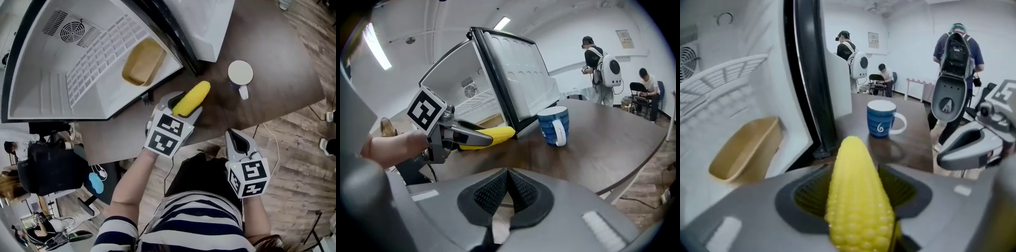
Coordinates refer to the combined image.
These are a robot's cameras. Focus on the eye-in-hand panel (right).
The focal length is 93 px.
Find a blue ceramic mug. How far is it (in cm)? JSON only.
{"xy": [883, 119], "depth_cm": 21.6}
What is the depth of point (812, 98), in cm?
14.2
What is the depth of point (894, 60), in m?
3.079
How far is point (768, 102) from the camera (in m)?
0.169
